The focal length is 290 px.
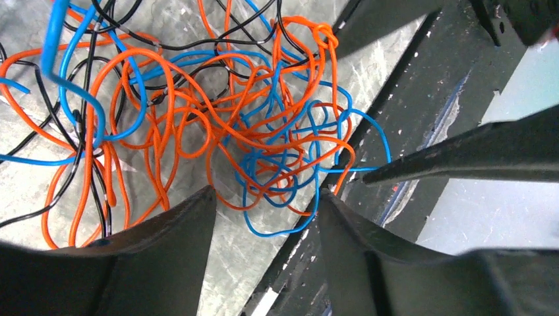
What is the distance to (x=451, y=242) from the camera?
11.44 inches

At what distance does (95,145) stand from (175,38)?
6.1 cm

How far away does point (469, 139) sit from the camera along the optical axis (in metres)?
0.09

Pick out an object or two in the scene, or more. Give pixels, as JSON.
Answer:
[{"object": "cables", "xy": [263, 138]}]

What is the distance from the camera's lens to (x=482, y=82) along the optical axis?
0.26 m

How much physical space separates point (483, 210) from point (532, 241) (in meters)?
0.18

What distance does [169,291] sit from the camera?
0.277ft

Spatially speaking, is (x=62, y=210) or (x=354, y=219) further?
(x=62, y=210)

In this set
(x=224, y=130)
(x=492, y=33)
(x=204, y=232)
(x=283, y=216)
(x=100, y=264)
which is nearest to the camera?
(x=100, y=264)

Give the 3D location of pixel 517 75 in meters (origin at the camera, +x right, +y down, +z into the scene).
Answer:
(0.248, -0.088, 0.293)

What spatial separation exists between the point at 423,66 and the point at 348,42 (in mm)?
118

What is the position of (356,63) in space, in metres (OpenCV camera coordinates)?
(0.053, -0.065, 0.191)

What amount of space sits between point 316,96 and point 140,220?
123mm

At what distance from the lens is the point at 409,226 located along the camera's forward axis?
0.25 metres

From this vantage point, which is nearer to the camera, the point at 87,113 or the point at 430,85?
the point at 87,113

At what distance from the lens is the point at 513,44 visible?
10.86 inches

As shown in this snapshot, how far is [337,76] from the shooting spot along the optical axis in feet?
0.61

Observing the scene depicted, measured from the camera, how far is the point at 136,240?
0.256ft
